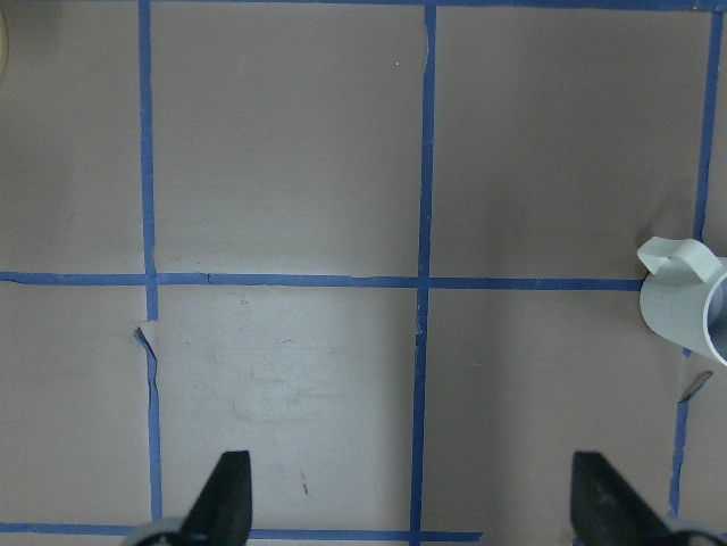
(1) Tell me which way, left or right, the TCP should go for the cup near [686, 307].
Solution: Going by the photo, right.
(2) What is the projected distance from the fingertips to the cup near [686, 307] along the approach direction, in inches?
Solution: Around 9.2 in forward.
